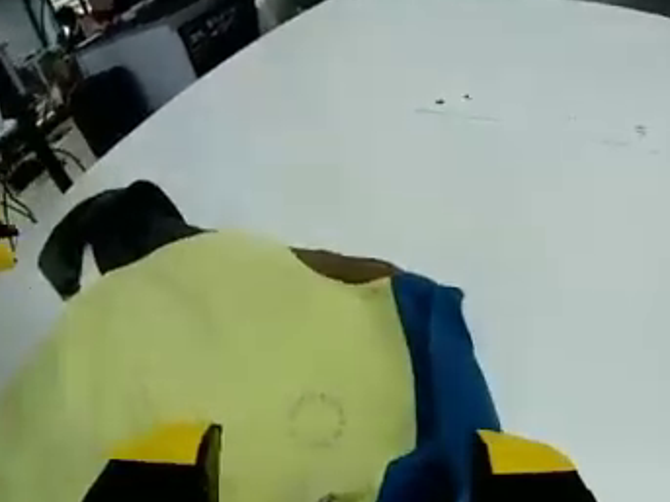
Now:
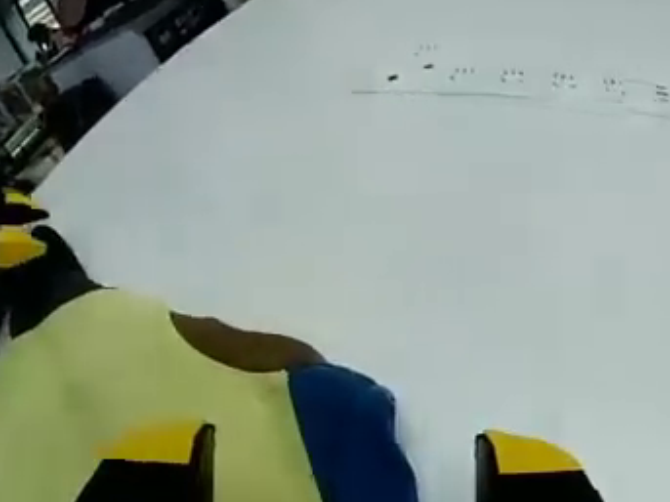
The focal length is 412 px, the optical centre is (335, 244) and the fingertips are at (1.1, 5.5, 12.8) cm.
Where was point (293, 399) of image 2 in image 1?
[396, 297]
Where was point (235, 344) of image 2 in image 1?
[346, 265]
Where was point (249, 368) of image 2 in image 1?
[356, 281]
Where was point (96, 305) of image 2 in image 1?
[203, 245]
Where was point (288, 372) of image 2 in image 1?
[390, 277]
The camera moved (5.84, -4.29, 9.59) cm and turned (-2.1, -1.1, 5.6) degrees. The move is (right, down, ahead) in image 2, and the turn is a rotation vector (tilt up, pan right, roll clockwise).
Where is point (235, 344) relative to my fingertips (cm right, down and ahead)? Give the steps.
Match in image 1: (346, 265)
Lens distortion: small
Without the rotation = (346, 265) rotated by (2.1, 1.1, -5.6) degrees = (355, 248)
Shift in x = 355 - 235 = 120 px
Pixels from centre = 355 - 335 = 20 px
Depth = (focal length * move right - pixels from centre * move ahead) / shift = (412 * 5.84 - 20 * 9.59) / 120 = (2406.08 - 191.8) / 120 = 2214.28 / 120 = 18.5 cm
Right of the camera ≈ -4.7 cm
Down from the camera ≈ 4.7 cm
Offset = (right, down, depth) - fingertips = (-4.7, 4.7, 18.5) - (1.1, 5.5, 12.8) = (-5.8, -0.8, 5.7) cm
Is that point where the fingertips would close? no
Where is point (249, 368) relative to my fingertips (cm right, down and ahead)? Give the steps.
Match in image 1: (356, 281)
Lens distortion: small
Without the rotation = (356, 281) rotated by (2.1, 1.1, -5.6) degrees = (367, 263)
Shift in x = 367 - 249 = 118 px
Pixels from centre = 367 - 335 = 32 px
Depth = (focal length * move right - pixels from centre * move ahead) / shift = (412 * 5.84 - 32 * 9.59) / 118 = (2406.08 - 306.88) / 118 = 2099.2 / 118 = 17.8 cm
Right of the camera ≈ -3.9 cm
Down from the camera ≈ 5.6 cm
Offset = (right, down, depth) - fingertips = (-3.9, 5.6, 17.8) - (1.1, 5.5, 12.8) = (-5.0, 0.1, 5.0) cm
Is that point where the fingertips would close? no
